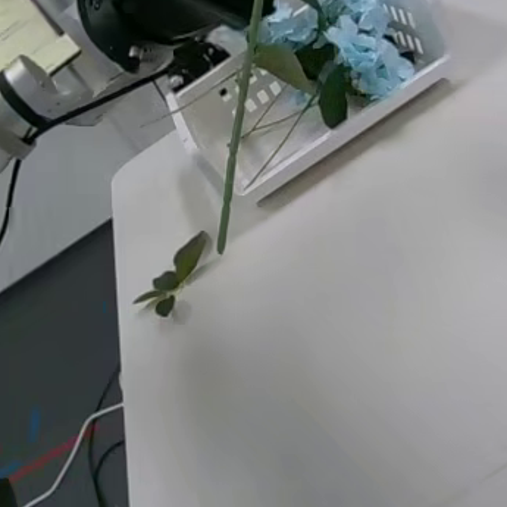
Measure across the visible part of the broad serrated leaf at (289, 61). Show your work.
Real span ≈ 4.3 cm
Edge pixels: (280, 78), (295, 51)
Span in pixels = √((295 − 280)² + (78 − 51)²) = 31 px
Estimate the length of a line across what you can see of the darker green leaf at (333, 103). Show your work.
Real span ≈ 7.9 cm
Edge pixels: (333, 68), (333, 128)
Span in pixels = 128 − 68 = 60 px
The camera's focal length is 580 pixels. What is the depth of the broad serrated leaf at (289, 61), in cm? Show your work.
Depth = focal length × real span / span in pixels = 580 × 4.3 / 31 = 80.5 cm
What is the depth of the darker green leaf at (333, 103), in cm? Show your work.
Depth = focal length × real span / span in pixels = 580 × 7.9 / 60 = 76.4 cm
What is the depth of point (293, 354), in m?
0.55
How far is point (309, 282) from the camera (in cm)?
61.6
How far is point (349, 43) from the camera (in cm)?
73.0
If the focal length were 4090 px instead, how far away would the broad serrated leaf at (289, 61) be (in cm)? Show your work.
Depth = focal length × real span / span in pixels = 4090 × 4.3 / 31 = 567.3 cm
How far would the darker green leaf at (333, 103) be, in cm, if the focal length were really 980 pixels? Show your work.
Depth = focal length × real span / span in pixels = 980 × 7.9 / 60 = 129.0 cm
